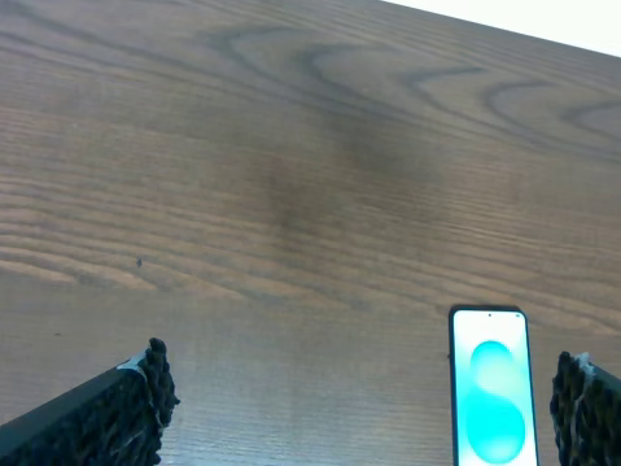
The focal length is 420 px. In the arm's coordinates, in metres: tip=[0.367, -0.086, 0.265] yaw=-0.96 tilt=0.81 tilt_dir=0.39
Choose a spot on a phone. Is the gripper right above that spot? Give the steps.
Phone: pixel (492, 393)
Going straight down, the gripper lands at: (291, 376)
Error right in the picture ~ 0.176 m
Error up in the picture ~ -0.014 m
Picture right, in the arm's axes = (cos(yaw), sin(yaw)) = (cos(-0.96), sin(-0.96)) = (0.574, -0.819)
Picture up, in the arm's axes = (-sin(yaw), cos(yaw)) = (0.819, 0.574)
Move = error right * picture right + error up * picture up = 0.176 * (0.574, -0.819) + (-0.014) * (0.819, 0.574) = (0.090, -0.152) m
Target = tip + move = (0.367, -0.086) + (0.090, -0.152) = (0.457, -0.238) m
Length of the move = sqrt(0.090**2 + (-0.152)**2) = 0.177 m
Lined up (within 0.02 m)? 0.177 >= 0.02, so no
